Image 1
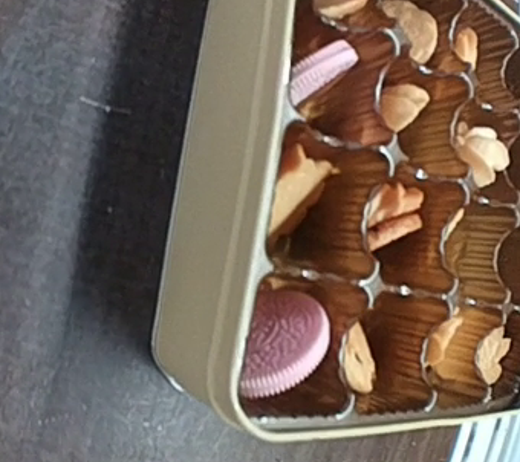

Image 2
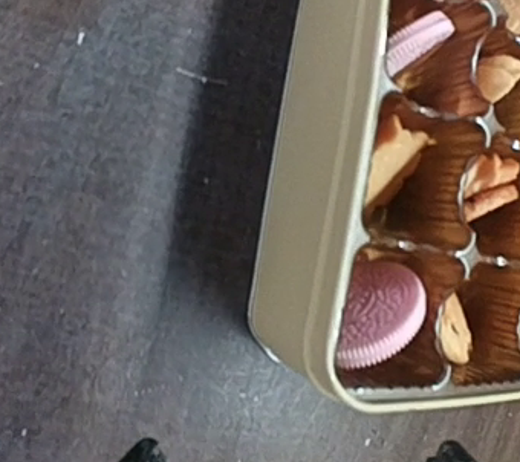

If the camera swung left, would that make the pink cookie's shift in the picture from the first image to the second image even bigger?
yes
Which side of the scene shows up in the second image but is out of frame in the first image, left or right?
left
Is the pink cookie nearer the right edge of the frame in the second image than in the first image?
yes
